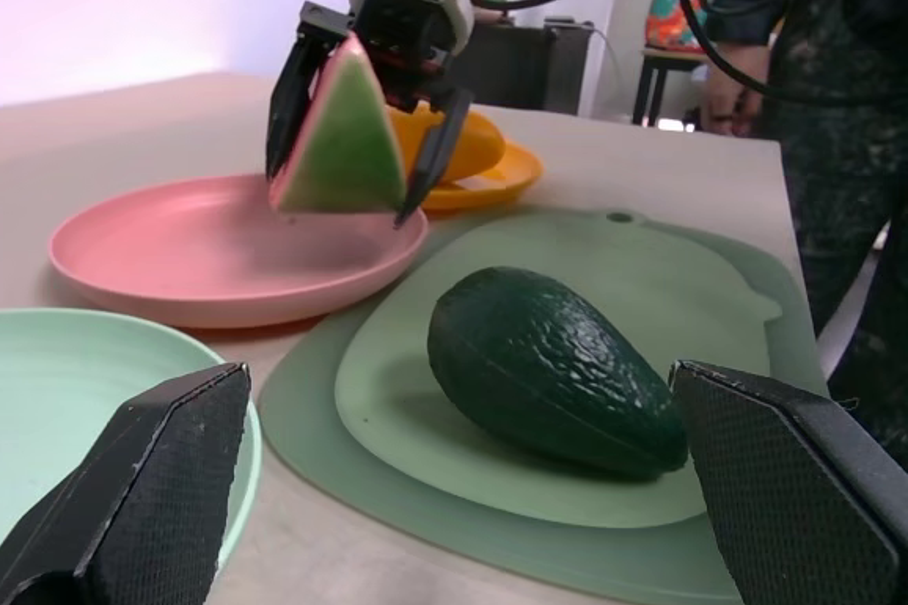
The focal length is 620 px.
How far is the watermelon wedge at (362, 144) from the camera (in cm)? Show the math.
Actual span: about 5.0 cm
Endpoints: (305, 118), (402, 162)
Apparent span = sqrt((402 - 305)^2 + (162 - 118)^2) = 107 px
Distance from the camera = focal length * actual span / apparent span = 620 * 5.0 / 107 = 29.0 cm
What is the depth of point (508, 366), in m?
0.19
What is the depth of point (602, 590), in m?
0.17
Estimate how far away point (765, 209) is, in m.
0.46
